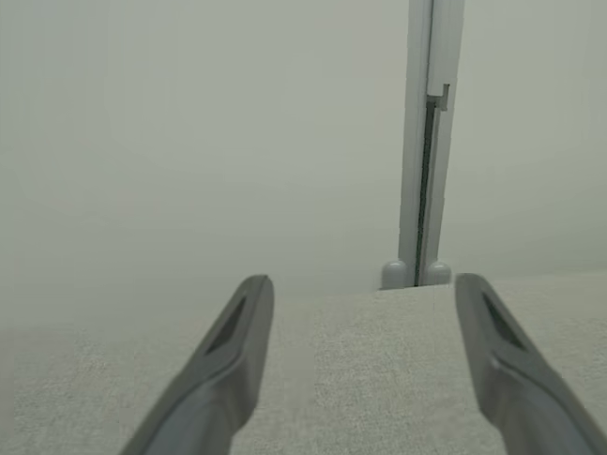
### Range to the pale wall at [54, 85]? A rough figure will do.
24 inches

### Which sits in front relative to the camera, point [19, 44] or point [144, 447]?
Point [144, 447]

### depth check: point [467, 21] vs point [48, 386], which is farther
Point [467, 21]

